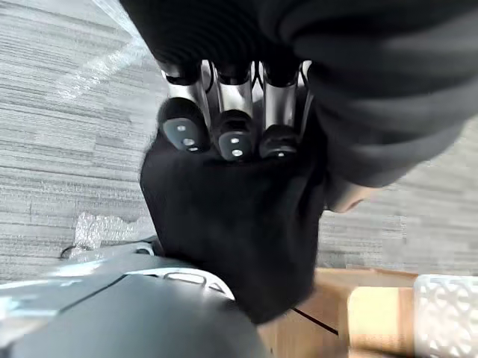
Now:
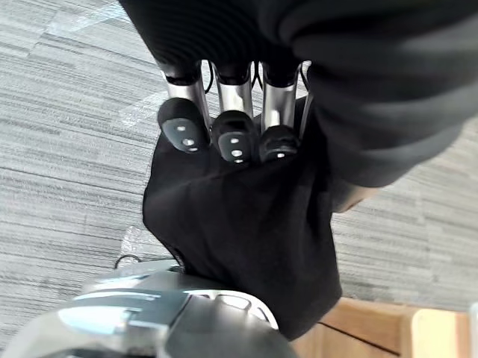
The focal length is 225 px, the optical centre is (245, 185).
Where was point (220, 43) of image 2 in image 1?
on the gripper
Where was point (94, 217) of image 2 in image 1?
[40, 205]
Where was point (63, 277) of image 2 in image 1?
[14, 270]
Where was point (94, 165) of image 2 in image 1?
[32, 147]
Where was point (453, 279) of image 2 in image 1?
[423, 241]
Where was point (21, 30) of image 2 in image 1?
out of view
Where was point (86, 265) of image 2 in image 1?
[38, 257]
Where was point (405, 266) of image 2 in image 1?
[376, 232]
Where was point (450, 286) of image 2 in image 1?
[419, 248]
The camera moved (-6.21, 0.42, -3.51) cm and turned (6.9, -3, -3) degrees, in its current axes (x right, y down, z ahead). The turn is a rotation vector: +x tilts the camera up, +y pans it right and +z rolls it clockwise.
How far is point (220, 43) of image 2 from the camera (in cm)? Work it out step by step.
Match in image 1: it moves with the camera, so can't triangulate
Depth ≈ 6.8 cm
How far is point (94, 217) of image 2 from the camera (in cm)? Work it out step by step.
Match in image 1: (40, 205)
Lens distortion: small
Without the rotation = (40, 205) rotated by (-6.9, 3, 3) degrees = (56, 221)
Shift in x = 56 − 94 = -38 px
Pixels from centre = 56 − 245 = -189 px
Depth = (focal length × move right − pixels from centre × move ahead) ÷ shift = (225 × (-6.21) − (-189) × (-3.51)) ÷ (-38) = (-1397.25 − 663.39) ÷ (-38) = -2060.64 ÷ (-38) = 54.2 cm
